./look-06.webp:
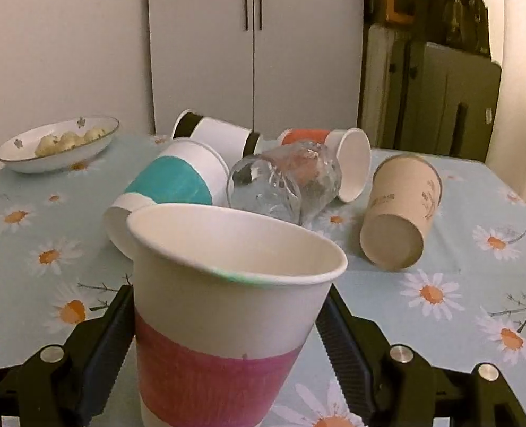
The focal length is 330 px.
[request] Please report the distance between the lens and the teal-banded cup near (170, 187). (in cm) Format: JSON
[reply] {"value_cm": 22.5}
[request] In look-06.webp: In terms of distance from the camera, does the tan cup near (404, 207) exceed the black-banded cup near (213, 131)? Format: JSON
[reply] {"value": false}
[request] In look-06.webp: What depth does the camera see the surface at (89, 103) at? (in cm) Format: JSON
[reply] {"value_cm": 102.5}
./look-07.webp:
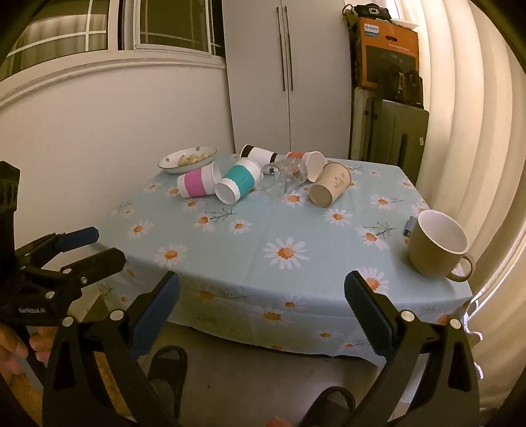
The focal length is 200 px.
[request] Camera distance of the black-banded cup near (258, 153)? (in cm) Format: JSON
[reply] {"value_cm": 50.2}
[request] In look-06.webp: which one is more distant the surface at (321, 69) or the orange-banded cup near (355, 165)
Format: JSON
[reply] {"value": "surface at (321, 69)"}
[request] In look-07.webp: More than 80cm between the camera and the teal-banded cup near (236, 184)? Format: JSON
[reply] {"value": false}
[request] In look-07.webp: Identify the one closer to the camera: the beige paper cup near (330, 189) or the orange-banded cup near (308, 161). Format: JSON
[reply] {"value": "beige paper cup"}
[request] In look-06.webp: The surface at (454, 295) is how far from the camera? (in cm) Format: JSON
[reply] {"value_cm": 21.4}
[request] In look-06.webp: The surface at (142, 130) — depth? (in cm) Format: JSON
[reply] {"value_cm": 151.5}
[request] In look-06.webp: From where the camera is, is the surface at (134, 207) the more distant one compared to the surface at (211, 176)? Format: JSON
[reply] {"value": false}
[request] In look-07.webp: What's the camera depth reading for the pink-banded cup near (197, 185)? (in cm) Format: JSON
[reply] {"value_cm": 41.8}
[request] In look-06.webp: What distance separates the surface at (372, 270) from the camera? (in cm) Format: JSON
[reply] {"value_cm": 24.0}
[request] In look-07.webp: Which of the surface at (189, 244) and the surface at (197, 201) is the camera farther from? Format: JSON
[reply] {"value": "surface at (197, 201)"}
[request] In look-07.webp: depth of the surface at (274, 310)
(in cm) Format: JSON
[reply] {"value_cm": 26.2}
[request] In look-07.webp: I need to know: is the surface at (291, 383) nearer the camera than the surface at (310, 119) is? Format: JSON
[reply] {"value": true}
